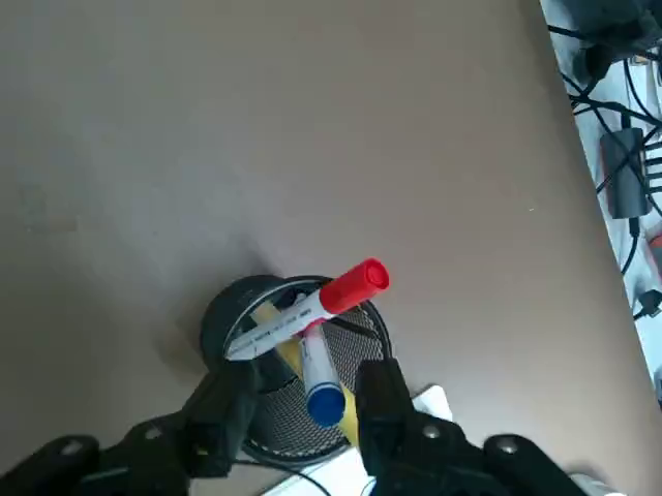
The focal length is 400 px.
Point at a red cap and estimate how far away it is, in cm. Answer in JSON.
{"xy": [366, 279], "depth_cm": 16.2}
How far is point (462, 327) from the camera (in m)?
0.347
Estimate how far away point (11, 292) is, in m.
0.219
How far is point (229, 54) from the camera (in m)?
0.269
